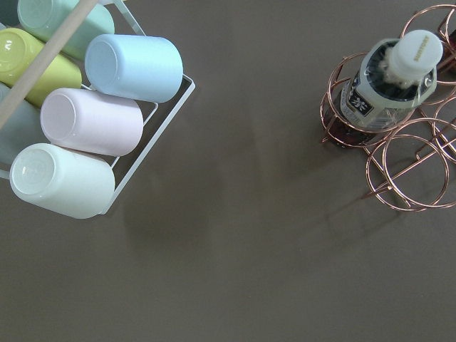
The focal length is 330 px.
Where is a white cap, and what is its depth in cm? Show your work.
Position in the image: (417, 53)
Opposite edges: (399, 40), (430, 71)
Apparent size = √((430 - 399)² + (71 - 40)²) = 44 px
True size ≈ 3.0 cm
Distance from the camera = focal length × true size / apparent size = 330 × 3.0 / 44 = 22.5 cm
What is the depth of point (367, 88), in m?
0.270
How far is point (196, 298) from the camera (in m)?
0.430
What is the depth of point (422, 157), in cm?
42.2
